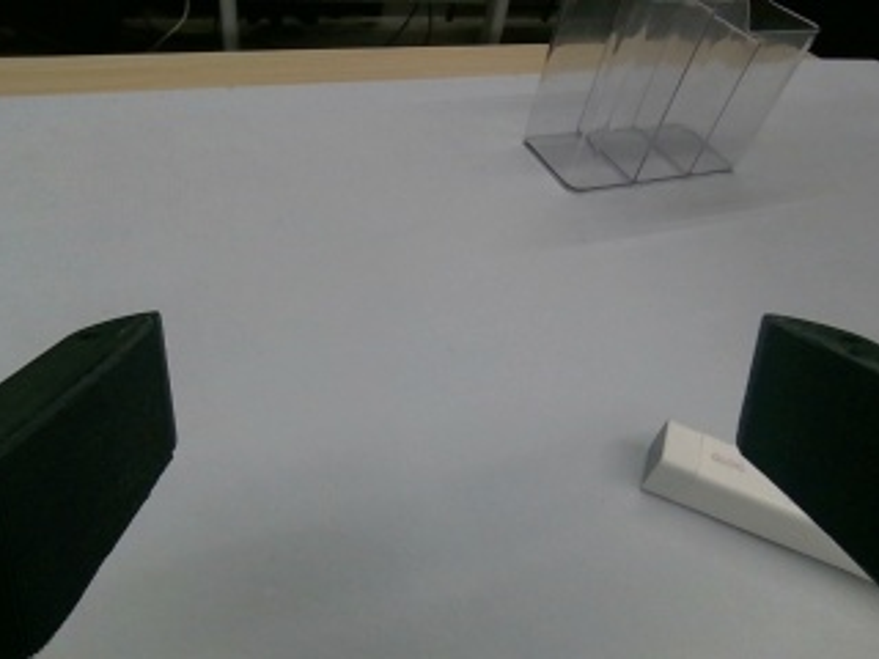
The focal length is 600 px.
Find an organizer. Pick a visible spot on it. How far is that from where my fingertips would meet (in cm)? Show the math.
Where the fingertips would meet: pixel (471, 340), depth ≈ 11.2 cm
Organizer: pixel (666, 70), depth ≈ 30.2 cm
Ahead = object depth - fingertip depth = 30.2 - 11.2 = 19.0 cm
Right of the fingertips ≈ 11.6 cm
Down from the fingertips ≈ -13.4 cm
Straight-line distance = √(ahead² + right² + down²) = √(19.0² + 11.6² + (-13.4)²) = 26.0 cm
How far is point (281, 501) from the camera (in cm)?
18.7
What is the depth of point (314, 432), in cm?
20.6
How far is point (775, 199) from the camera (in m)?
0.357
